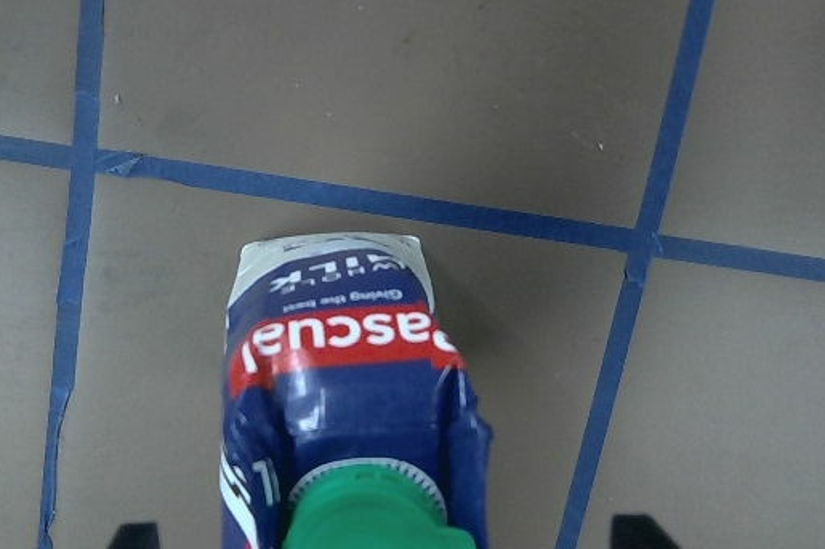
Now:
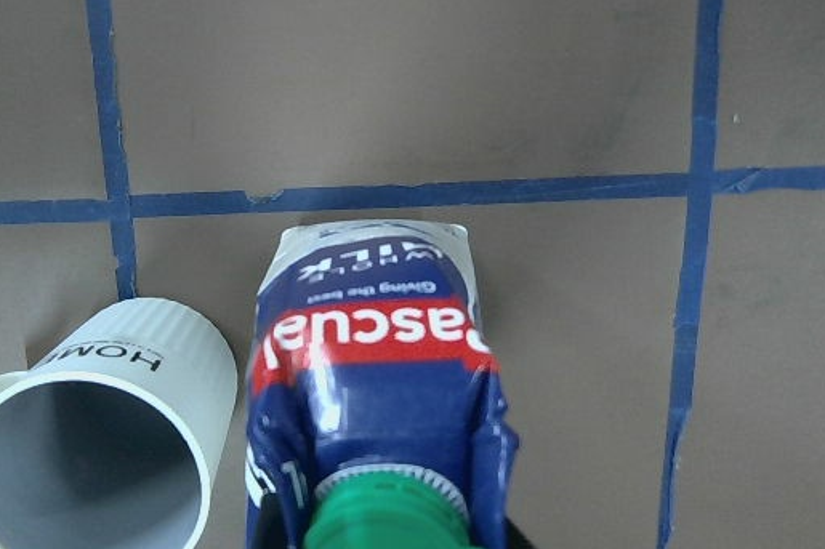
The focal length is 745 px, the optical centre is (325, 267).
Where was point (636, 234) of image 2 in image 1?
[19, 199]
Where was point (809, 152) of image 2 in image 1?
[192, 148]
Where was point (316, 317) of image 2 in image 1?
moved
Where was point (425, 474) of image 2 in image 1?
moved
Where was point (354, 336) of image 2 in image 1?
moved
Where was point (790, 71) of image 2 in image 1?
[174, 61]
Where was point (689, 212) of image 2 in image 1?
[72, 186]
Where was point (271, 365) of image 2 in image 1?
moved
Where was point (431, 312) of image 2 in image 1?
moved
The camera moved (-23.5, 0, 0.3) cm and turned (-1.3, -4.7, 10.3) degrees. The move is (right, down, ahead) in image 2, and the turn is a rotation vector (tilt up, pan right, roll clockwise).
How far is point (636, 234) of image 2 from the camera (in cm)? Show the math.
Same point in image 1: (19, 199)
Lens distortion: small
With the camera's turn undone = (19, 199) rotated by (1.3, 4.7, -10.3) degrees = (79, 233)
Parallax in x = 79 - 636 = -557 px
Pixels from centre = 79 - 325 = -246 px
Depth = (focal length * move right - pixels from centre * move ahead) / parallax = (745 * (-23.5) - (-246) * 0.3) / (-557) = (-17507.5 - (-73.8)) / (-557) = -17433.7 / (-557) = 31.3 cm
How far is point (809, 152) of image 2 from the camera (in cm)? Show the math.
Same point in image 1: (192, 148)
Lens distortion: small
With the camera's turn undone = (192, 148) rotated by (1.3, 4.7, -10.3) degrees = (233, 152)
Parallax in x = 233 - 809 = -576 px
Pixels from centre = 233 - 325 = -92 px
Depth = (focal length * move right - pixels from centre * move ahead) / parallax = (745 * (-23.5) - (-92) * 0.3) / (-576) = (-17507.5 - (-27.6)) / (-576) = -17479.9 / (-576) = 30.3 cm
